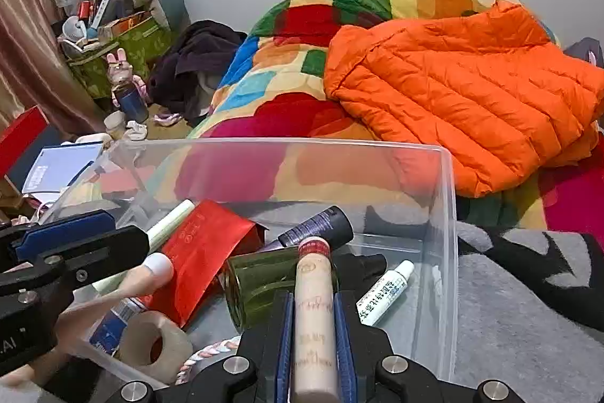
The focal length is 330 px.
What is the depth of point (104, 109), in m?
1.659
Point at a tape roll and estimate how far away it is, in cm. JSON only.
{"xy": [144, 327], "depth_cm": 16.5}
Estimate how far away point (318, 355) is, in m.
0.095
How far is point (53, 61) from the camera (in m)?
1.254
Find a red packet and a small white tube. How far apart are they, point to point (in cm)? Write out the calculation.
Red packet: at (213, 233), depth ≈ 21.6 cm
Small white tube: at (314, 376), depth ≈ 9.0 cm
Gap across the image ≈ 7.5 cm
Depth gap = 21.6 - 9.0 = 12.6 cm
Distance = √(gap across the image² + depth gap²) = √(7.5² + 12.6²) = 14.7 cm
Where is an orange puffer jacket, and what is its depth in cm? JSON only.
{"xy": [483, 86], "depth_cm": 36.2}
